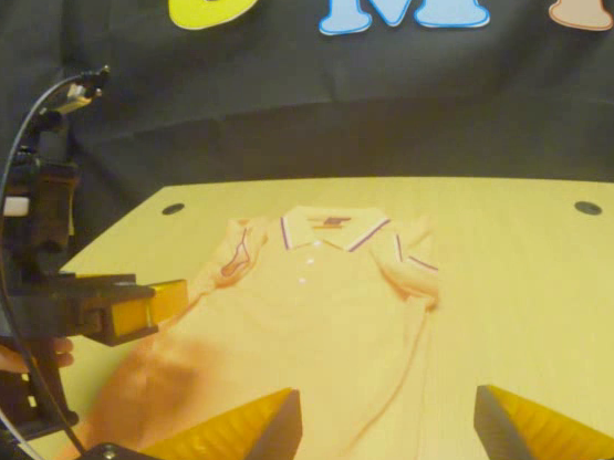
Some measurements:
Operator: Of the point at 178,188 and the point at 562,163, which lies nearer to the camera?
Robot: The point at 562,163
Operator: Of the point at 263,386 and the point at 396,213, which lies nearer to the camera?
Robot: The point at 263,386
Operator: Of the point at 503,91 and the point at 152,369, which lies nearer to the camera?
Robot: The point at 152,369
Operator: Where along the depth axis is the point at 145,267, counting from the camera (centimeters)?
Robot: Roughly 55.2 centimetres
Operator: What is the distance between the point at 503,91 and the point at 263,386, measured point to point (centimeters)?
Robot: Roughly 70.2 centimetres
